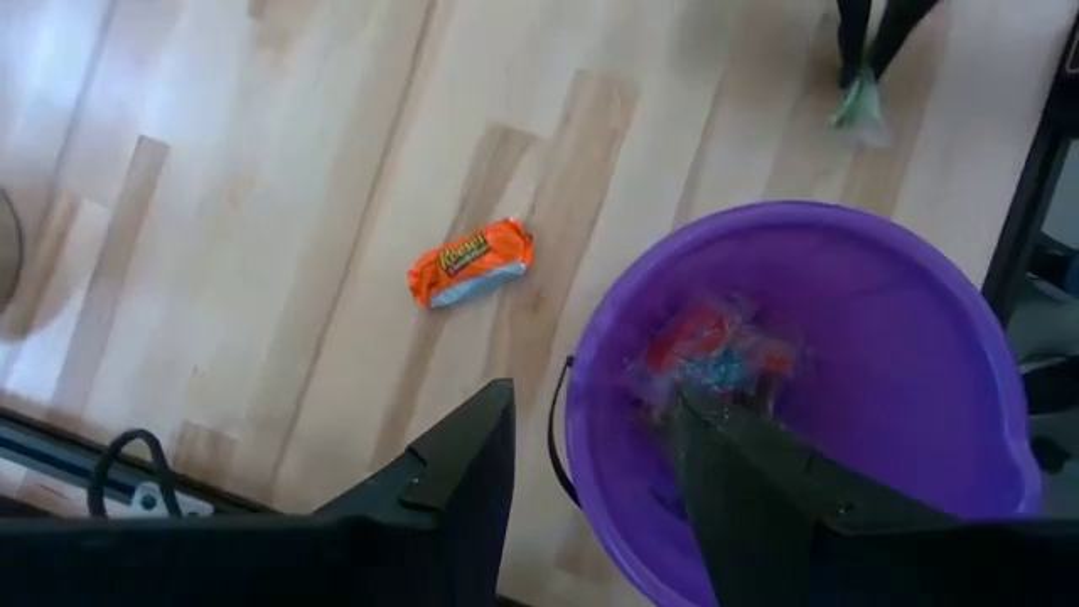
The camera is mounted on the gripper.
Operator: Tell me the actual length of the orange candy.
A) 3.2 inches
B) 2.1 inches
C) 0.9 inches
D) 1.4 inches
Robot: A) 3.2 inches
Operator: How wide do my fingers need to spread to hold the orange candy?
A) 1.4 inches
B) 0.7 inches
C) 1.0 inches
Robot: A) 1.4 inches
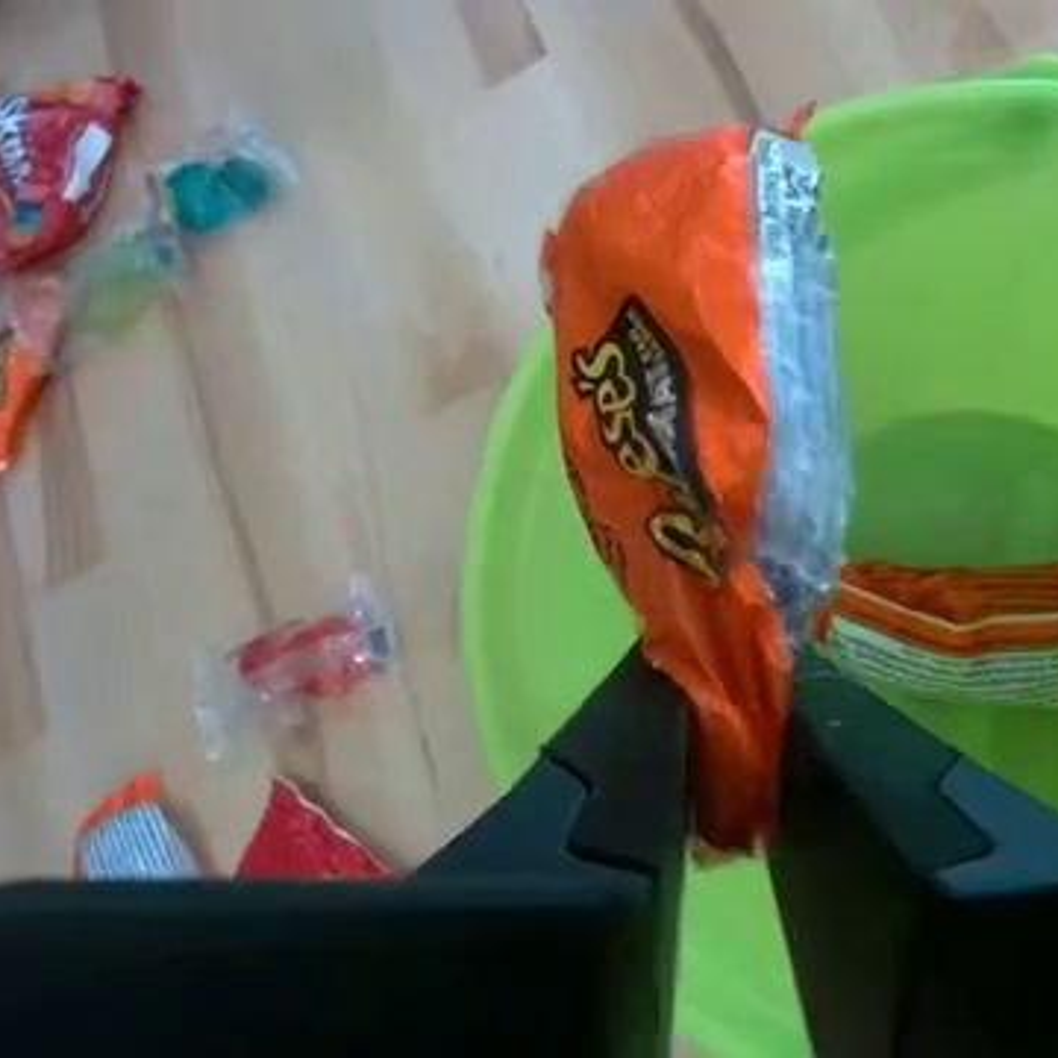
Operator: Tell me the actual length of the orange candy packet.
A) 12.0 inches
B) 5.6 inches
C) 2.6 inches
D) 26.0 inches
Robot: C) 2.6 inches
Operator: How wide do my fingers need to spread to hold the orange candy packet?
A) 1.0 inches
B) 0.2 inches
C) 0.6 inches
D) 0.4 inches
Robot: A) 1.0 inches
